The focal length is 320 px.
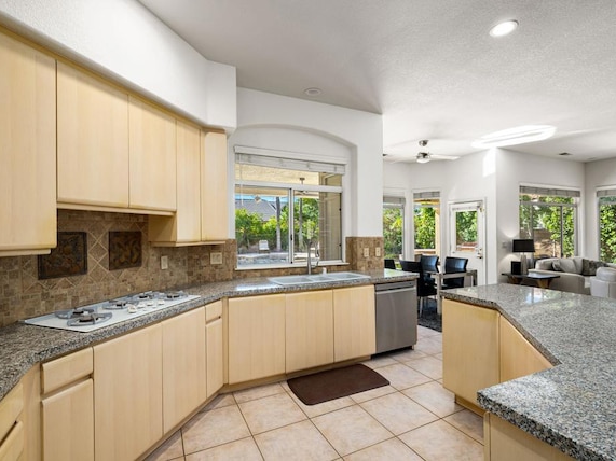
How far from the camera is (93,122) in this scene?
5.90 feet

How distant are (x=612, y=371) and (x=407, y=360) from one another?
2.55 meters

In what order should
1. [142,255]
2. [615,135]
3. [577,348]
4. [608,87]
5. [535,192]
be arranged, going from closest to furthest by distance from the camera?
[577,348], [142,255], [608,87], [615,135], [535,192]

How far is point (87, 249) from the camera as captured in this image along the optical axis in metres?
2.12

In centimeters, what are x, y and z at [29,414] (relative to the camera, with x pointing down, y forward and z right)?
(75, 126, -113)

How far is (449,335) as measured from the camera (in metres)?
2.51

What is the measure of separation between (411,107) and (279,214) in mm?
2090

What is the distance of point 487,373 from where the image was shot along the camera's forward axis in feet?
7.20

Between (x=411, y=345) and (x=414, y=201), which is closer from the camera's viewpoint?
(x=411, y=345)

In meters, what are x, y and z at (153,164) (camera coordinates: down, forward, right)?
(-0.47, 2.23, -1.10)

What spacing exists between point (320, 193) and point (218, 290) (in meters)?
1.85

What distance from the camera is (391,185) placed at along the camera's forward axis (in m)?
7.13

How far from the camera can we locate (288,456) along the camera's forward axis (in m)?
1.97

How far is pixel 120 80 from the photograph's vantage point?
1.92m

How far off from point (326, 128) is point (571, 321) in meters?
2.90

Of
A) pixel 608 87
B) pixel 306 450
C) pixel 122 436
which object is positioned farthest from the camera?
pixel 608 87

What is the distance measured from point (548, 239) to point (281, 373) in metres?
7.04

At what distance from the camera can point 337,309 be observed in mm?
3159

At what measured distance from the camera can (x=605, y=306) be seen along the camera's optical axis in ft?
6.68

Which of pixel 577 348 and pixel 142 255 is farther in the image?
pixel 142 255

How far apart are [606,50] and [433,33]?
1.58 metres

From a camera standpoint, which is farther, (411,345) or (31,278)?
(411,345)

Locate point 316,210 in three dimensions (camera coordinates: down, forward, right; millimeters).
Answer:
(-246, 3924, 101)
